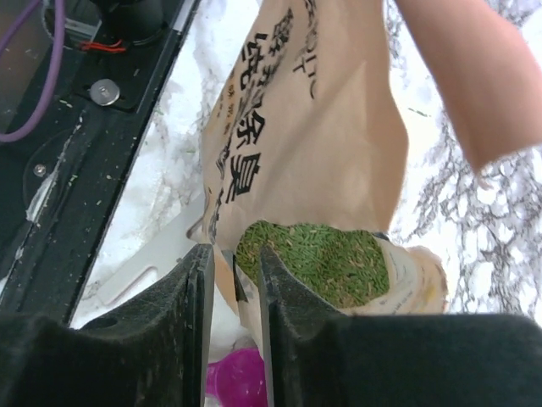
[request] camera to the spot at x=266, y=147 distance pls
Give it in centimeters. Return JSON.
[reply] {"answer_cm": 13.8}
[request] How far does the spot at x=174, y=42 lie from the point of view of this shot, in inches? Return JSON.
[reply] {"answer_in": 15.7}
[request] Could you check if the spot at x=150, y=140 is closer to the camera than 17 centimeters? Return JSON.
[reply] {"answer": false}
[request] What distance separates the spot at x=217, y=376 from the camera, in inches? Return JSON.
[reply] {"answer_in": 11.3}
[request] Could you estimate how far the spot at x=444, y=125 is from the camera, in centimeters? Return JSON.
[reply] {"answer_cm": 41.5}
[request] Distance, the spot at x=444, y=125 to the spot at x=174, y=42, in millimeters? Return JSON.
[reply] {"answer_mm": 310}
